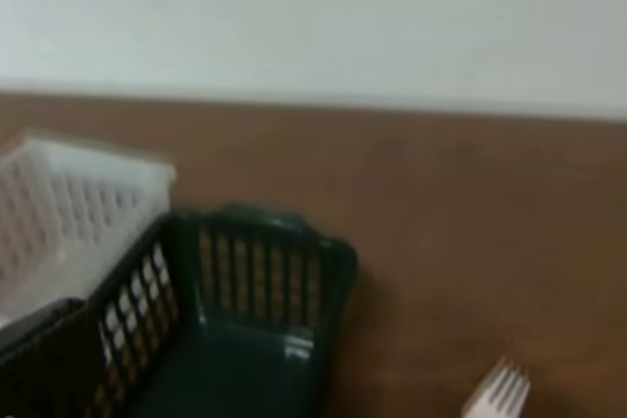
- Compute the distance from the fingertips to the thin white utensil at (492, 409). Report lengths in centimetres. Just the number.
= 29.2
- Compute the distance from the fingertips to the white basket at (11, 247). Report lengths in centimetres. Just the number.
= 38.7
